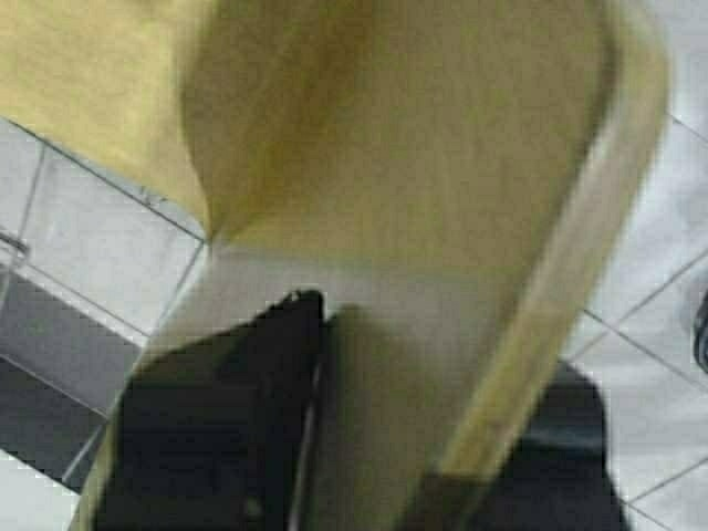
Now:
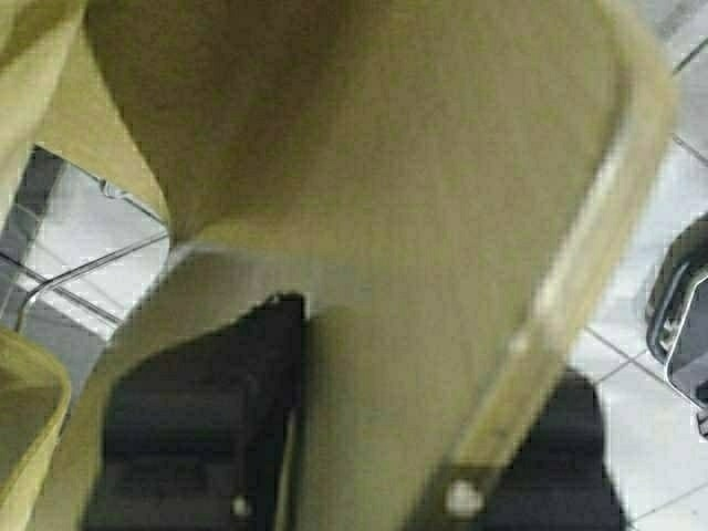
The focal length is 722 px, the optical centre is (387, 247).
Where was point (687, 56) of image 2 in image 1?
out of view
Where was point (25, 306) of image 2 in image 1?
out of view
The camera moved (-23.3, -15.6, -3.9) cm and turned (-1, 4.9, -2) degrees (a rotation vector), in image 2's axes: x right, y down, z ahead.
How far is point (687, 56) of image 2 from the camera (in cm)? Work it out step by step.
Match in image 1: out of view, so can't triangulate
Depth by eye ≈ 77.0 cm
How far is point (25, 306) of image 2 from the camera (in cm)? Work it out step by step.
Match in image 1: out of view, so can't triangulate
Depth by eye ≈ 111.5 cm
